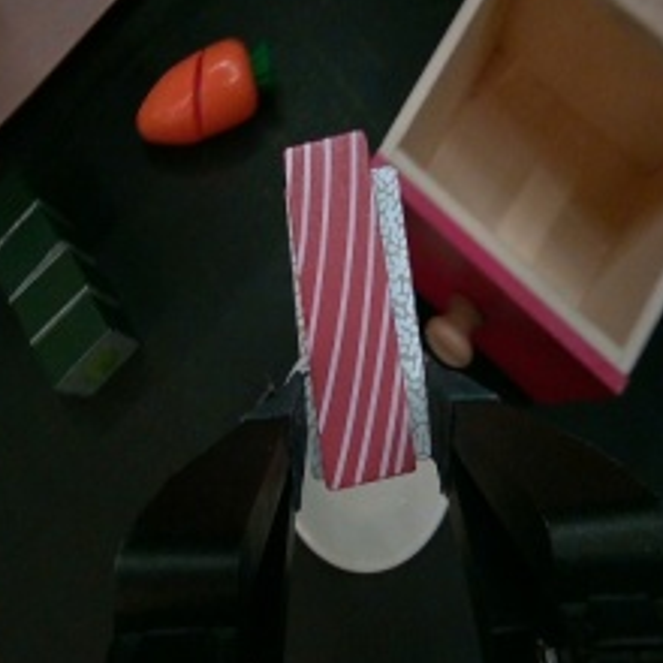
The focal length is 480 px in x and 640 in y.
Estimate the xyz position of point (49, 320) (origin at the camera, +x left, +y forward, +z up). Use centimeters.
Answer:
(14.0, 23.6, 0.4)

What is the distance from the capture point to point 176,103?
25.9 cm

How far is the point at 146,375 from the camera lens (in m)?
0.266

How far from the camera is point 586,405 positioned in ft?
0.812

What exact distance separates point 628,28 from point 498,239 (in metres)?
0.100

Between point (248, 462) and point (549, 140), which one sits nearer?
point (248, 462)

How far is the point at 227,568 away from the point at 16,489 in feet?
0.821

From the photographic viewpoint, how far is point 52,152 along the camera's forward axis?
0.292 meters

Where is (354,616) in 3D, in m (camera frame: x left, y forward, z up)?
(-0.012, 0.240, -0.109)

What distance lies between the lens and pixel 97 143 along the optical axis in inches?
11.41

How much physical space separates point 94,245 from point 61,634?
0.160m

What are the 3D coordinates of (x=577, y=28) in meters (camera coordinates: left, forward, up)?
(-0.109, 0.206, 0.101)

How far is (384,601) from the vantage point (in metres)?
0.239

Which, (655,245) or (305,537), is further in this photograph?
(305,537)

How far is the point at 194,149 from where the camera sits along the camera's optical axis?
0.933 feet

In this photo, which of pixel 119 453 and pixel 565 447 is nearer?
pixel 565 447

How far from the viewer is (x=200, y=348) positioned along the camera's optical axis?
266mm

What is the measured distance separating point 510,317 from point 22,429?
0.261 metres

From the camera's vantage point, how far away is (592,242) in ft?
0.835

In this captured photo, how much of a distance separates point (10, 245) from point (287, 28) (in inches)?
7.13

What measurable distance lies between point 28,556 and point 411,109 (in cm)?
25.8

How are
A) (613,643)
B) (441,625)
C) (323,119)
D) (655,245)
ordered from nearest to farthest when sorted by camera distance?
(613,643), (655,245), (441,625), (323,119)

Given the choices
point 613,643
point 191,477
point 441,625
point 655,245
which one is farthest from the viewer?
point 441,625
